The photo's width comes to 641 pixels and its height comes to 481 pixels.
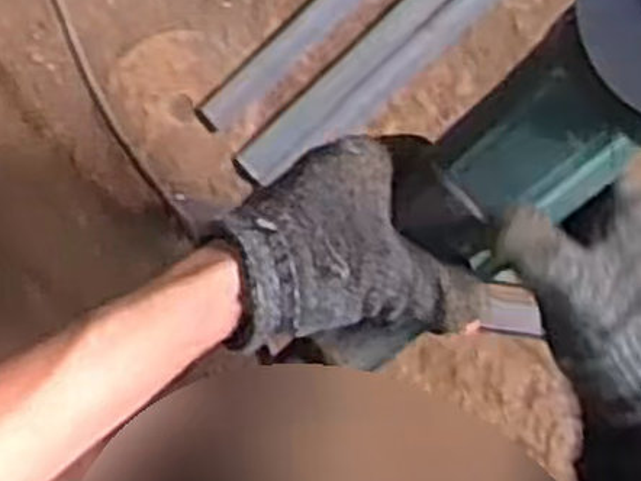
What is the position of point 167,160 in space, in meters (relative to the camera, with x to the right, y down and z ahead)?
(-0.095, -0.049, 0.666)

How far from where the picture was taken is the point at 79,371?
41.8 cm

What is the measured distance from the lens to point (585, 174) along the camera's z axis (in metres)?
0.466

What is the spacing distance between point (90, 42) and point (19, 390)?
317 mm

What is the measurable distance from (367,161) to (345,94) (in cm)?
21.7

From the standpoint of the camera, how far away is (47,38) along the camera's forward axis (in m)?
0.663

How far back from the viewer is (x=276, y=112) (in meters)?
0.679

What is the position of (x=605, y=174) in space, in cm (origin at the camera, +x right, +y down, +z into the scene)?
(12.1, -2.7, 47.7)

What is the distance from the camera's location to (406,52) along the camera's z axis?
693 millimetres

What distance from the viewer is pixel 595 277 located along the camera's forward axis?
0.474 metres

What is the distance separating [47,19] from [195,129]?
0.112 m

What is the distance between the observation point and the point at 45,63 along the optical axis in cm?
66.4

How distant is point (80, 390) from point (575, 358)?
216 mm

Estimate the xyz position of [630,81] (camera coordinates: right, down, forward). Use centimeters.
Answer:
(11.7, -6.0, 43.0)

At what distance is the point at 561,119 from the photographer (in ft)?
1.518

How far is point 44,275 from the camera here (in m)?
0.663
